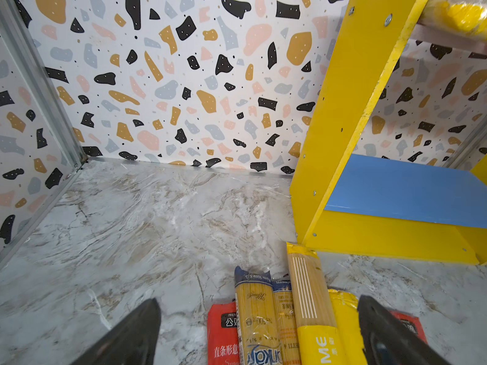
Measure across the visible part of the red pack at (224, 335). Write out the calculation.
Physical span ≈ 4.6 cm
Opposite edges: (207, 335), (237, 335)
Span in the image = 237 - 207 = 30 px
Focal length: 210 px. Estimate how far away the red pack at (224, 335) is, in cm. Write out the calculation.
Depth = focal length * physical span / span in the image = 210 * 4.6 / 30 = 32.2 cm
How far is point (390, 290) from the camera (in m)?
0.455
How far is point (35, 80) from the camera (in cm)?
45.0
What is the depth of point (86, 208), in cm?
47.3
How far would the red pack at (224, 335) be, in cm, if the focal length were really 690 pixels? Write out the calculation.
Depth = focal length * physical span / span in the image = 690 * 4.6 / 30 = 105.8 cm
